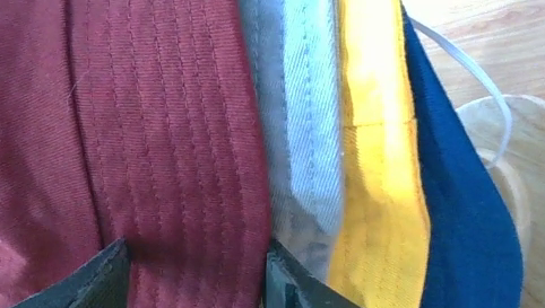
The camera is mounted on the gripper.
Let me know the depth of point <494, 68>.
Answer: roughly 300 mm
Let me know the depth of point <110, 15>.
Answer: roughly 134 mm
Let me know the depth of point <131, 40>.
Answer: roughly 131 mm
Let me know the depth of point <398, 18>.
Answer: roughly 117 mm
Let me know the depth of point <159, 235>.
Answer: roughly 136 mm
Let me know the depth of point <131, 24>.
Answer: roughly 131 mm
